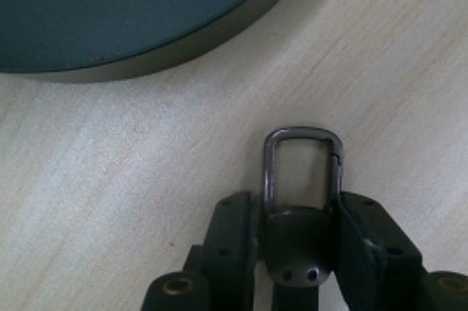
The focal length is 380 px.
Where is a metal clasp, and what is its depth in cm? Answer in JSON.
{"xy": [303, 166], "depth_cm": 10.7}
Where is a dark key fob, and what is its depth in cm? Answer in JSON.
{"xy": [292, 253], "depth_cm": 8.9}
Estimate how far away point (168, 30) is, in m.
0.095
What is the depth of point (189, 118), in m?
0.102
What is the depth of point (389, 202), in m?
0.112
